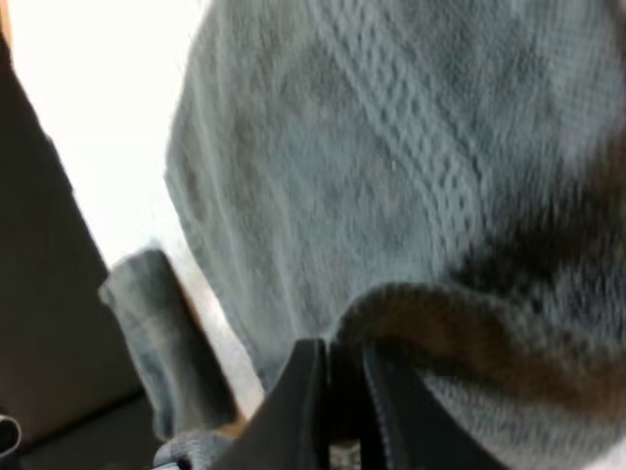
Q1. Given 20 inches, is point column 414, row 152 nearer the camera than that? Format: JSON
A1. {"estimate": true}

Q2. What's farther from the viewpoint: point column 320, row 70 or point column 287, row 249? Format: JSON
A2. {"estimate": "point column 287, row 249"}

Q3. What depth does the camera see point column 288, row 273 at (inches)? Format: JSON
A3. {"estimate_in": 10.7}

Q4. Which is closer: point column 10, row 31, point column 511, row 400? Format: JSON
A4. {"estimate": "point column 511, row 400"}

Q5. distance from point column 174, row 134 to point column 288, row 273 (inches)? Format: JSON
A5. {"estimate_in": 4.5}

Q6. Tell me the distance between the camera and point column 174, row 134. Measure in inches. Format: JSON
A6. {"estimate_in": 13.0}

